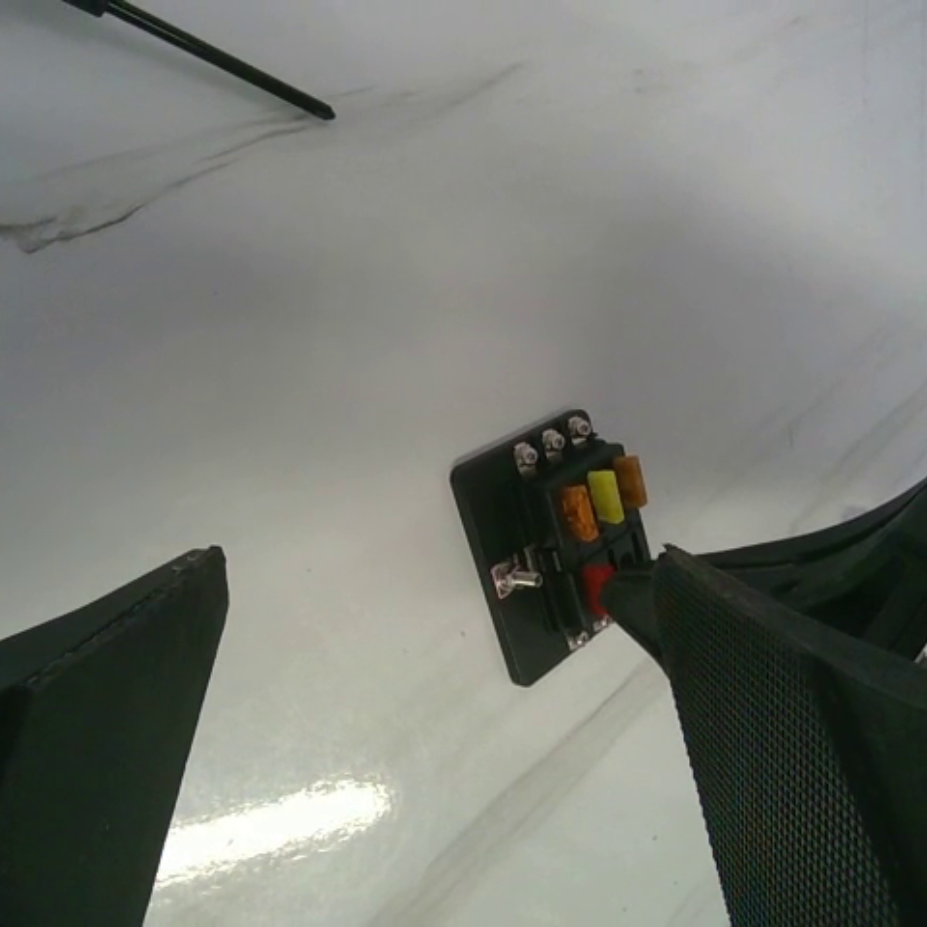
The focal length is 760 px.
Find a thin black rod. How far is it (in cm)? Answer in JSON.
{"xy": [178, 37], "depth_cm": 19.8}
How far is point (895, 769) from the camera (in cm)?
7.0
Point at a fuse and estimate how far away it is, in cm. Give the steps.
Location: (578, 506)
Opposite edges: (572, 487), (585, 542)
Apparent span = √((585 − 572)² + (542 − 487)²) = 57 px
Real span ≈ 2.0 cm
Distance from the camera = focal length × real span ÷ apparent span = 760 × 2.0 ÷ 57 = 26.7 cm
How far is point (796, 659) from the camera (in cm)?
9.0
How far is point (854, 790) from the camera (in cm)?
7.7
